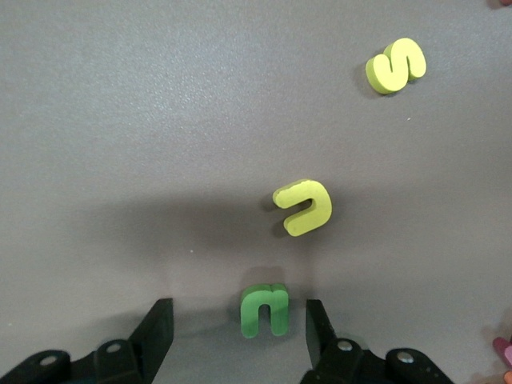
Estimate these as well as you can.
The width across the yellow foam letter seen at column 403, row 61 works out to 18 mm.
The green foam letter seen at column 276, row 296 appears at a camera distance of 147 mm.
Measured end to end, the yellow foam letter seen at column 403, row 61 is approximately 26 mm.
